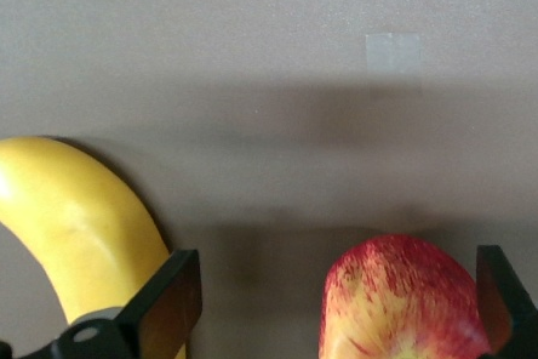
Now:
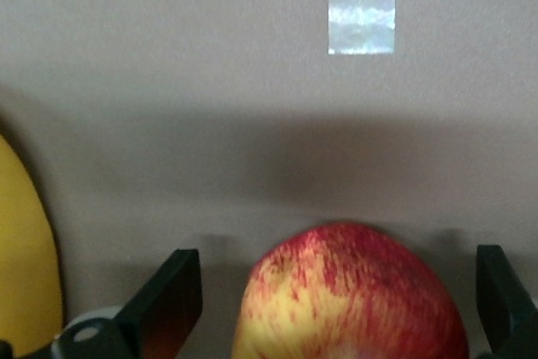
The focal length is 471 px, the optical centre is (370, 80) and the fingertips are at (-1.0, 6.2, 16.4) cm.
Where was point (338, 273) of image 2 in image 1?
[397, 280]
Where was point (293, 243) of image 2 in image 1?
[357, 253]
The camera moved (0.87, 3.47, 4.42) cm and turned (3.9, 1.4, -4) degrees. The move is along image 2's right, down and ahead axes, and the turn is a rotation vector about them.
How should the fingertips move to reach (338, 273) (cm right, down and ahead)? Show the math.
Same point in image 1: (397, 280)
Lens distortion: small
With the camera's turn undone = (397, 280) rotated by (-3.9, -1.4, 4) degrees = (371, 320)
Shift in y = 320 - 273 = 47 px
Pixels from centre = 320 - 80 = 240 px
Depth = (focal length * move down - pixels from centre * move ahead) / shift = (471 * 3.47 - 240 * 4.42) / 47 = (1634.37 - 1060.8) / 47 = 573.57 / 47 = 12.2 cm
Right of the camera = (x - centre x) * depth / focal length = (338 - 370) * 12.2 / 471 = -0.8 cm
Down from the camera = (y - centre y) * depth / focal length = (273 - 80) * 12.2 / 471 = 5.0 cm
Offset = (right, down, depth) - fingertips = (-0.8, 5.0, 12.2) - (-1.0, 6.2, 16.4) = (0.2, -1.2, -4.2) cm
Would the fingertips close on that exact spot? maybe
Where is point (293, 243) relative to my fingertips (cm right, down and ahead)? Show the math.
Same point in image 1: (357, 253)
Lens distortion: small
With the camera's turn undone = (357, 253) rotated by (-3.9, -1.4, 4) degrees = (331, 289)
Shift in y = 289 - 243 = 46 px
Pixels from centre = 289 - 80 = 209 px
Depth = (focal length * move down - pixels from centre * move ahead) / shift = (471 * 3.47 - 209 * 4.42) / 46 = (1634.37 - 923.78) / 46 = 710.59 / 46 = 15.4 cm
Right of the camera = (x - centre x) * depth / focal length = (293 - 370) * 15.4 / 471 = -2.5 cm
Down from the camera = (y - centre y) * depth / focal length = (243 - 80) * 15.4 / 471 = 5.3 cm
Offset = (right, down, depth) - fingertips = (-2.5, 5.3, 15.4) - (-1.0, 6.2, 16.4) = (-1.5, -0.9, -1.0) cm
Would the fingertips close on that exact spot? maybe
